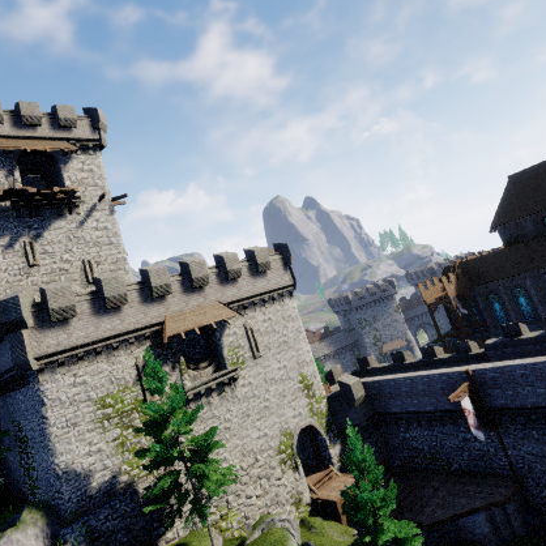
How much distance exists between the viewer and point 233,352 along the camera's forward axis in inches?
1193

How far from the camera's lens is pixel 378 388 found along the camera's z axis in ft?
115

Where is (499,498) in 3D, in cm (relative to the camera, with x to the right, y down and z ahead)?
(1364, 1338, 2717)

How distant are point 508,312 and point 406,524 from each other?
3537cm

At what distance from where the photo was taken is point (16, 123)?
29365mm

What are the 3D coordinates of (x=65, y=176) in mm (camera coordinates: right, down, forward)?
(-15820, -7402, 31030)

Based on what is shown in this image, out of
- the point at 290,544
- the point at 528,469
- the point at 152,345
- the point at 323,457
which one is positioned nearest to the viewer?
the point at 290,544

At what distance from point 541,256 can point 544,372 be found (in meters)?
26.4

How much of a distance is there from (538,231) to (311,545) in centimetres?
4273

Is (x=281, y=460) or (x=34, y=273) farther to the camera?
(x=281, y=460)

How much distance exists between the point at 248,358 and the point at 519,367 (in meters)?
17.5

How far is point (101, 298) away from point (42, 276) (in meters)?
6.80

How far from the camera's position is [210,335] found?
30062mm

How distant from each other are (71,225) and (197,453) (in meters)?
18.8

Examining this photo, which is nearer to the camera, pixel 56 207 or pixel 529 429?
pixel 529 429

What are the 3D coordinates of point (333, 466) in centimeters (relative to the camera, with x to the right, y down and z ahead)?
(446, 1418, 3307)

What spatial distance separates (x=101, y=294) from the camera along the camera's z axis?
2499cm

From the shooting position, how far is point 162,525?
24010mm

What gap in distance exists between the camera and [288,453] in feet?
102

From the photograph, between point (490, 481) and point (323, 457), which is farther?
point (323, 457)

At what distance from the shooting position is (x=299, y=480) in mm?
30763

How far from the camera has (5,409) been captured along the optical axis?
28601 millimetres

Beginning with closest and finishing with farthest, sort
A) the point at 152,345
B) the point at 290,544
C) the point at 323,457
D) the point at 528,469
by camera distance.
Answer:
1. the point at 290,544
2. the point at 152,345
3. the point at 528,469
4. the point at 323,457
